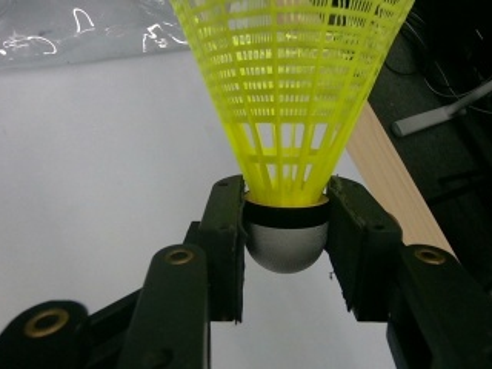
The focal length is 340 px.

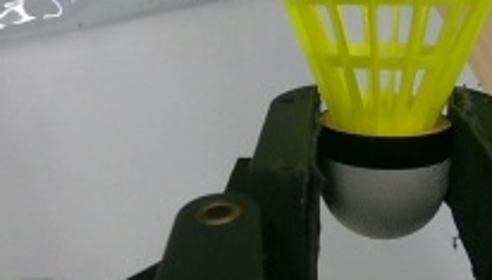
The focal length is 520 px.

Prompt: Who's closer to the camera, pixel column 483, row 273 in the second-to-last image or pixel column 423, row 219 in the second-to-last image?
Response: Pixel column 423, row 219 in the second-to-last image.

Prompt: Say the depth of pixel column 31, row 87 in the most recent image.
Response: Roughly 0.29 m.

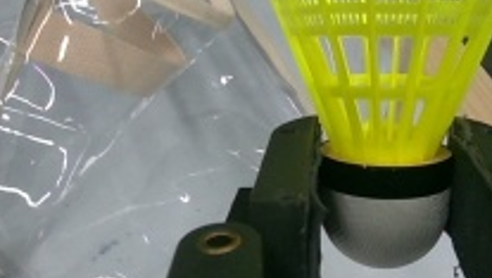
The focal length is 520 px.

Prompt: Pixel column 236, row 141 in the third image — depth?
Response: Roughly 0.35 m.

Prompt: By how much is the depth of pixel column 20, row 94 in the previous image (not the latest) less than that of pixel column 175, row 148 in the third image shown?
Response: 0.05 m.

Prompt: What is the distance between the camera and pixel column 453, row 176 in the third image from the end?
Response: Roughly 1.26 m.

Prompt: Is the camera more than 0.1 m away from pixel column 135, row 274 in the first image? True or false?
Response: True.

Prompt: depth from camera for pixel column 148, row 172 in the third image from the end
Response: Roughly 0.29 m.

